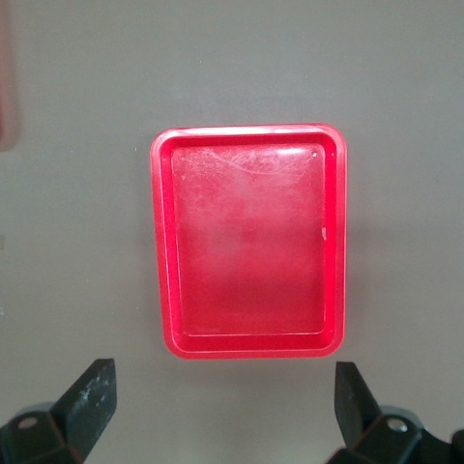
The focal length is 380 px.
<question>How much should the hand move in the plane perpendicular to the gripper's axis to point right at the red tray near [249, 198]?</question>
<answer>right by 0.9 centimetres, up by 6.6 centimetres</answer>
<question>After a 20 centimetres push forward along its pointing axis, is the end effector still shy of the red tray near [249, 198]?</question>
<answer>yes</answer>
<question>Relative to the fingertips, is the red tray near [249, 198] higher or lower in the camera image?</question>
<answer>higher</answer>
